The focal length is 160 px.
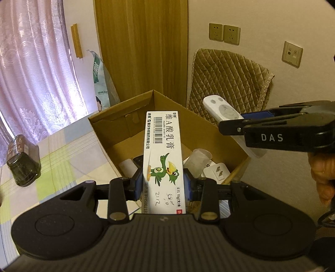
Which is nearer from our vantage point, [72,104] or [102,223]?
[102,223]

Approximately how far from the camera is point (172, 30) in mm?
665

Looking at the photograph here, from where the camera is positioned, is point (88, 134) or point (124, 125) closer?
point (124, 125)

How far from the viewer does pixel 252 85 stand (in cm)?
55.7

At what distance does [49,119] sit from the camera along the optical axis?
1170mm

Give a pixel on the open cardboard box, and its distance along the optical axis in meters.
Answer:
[117,117], 0.421 meters

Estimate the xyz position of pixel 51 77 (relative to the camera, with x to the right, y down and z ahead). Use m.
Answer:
(-0.952, -0.471, 0.999)

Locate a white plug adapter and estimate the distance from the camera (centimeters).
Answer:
(217, 171), 31.3 centimeters

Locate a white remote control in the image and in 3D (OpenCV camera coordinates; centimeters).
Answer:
(224, 111), at (8.3, -3.0, 20.2)

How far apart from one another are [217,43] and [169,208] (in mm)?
773

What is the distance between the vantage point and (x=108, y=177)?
384mm

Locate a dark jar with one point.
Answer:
[22, 161]

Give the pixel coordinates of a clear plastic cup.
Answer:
(199, 161)

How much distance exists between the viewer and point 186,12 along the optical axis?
64.4cm

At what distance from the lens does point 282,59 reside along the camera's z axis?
441mm

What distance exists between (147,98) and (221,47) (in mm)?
496

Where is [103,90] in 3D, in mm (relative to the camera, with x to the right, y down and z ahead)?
(-180, -129, 429)

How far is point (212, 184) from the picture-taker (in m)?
0.092

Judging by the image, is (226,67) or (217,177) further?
(226,67)

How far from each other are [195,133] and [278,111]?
238 mm

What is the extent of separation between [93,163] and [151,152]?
0.337 meters

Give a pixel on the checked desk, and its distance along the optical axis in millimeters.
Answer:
(69, 155), 442 millimeters

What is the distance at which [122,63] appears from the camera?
1.955 ft
